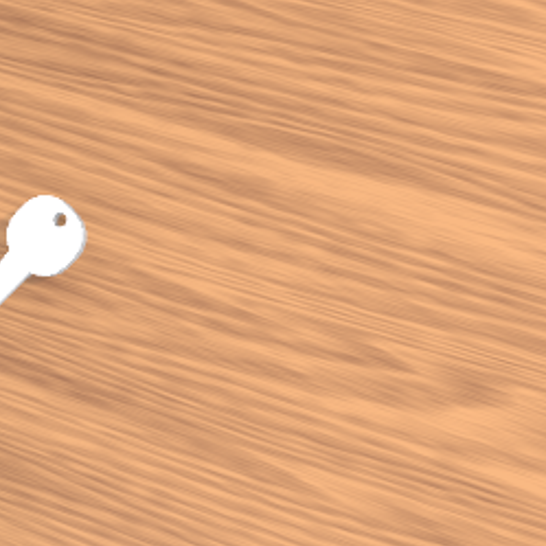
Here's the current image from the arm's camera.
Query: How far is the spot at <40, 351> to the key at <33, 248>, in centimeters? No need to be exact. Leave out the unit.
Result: 3
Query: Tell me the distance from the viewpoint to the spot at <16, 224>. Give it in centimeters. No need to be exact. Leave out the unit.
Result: 26
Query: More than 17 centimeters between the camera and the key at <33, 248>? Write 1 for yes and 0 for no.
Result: 1
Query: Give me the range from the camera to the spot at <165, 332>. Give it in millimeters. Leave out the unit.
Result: 262
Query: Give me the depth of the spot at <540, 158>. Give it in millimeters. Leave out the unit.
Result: 254
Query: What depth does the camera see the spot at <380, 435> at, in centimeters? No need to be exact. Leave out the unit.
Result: 25
